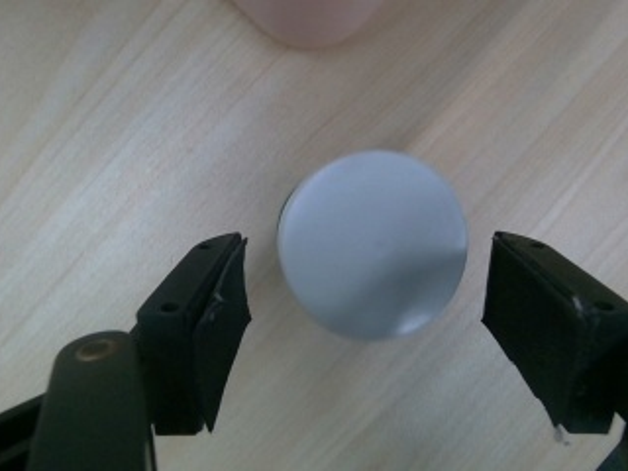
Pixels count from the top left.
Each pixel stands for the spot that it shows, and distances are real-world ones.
The straight-line distance between point (470, 326) and point (519, 218) is 42 mm.
The 3D distance between point (595, 175) and point (252, 395) comes to 145 mm.
Point (152, 52) sits 130 mm from the camera.
Point (328, 232) lies at a distance from point (152, 52) of about 80 mm.
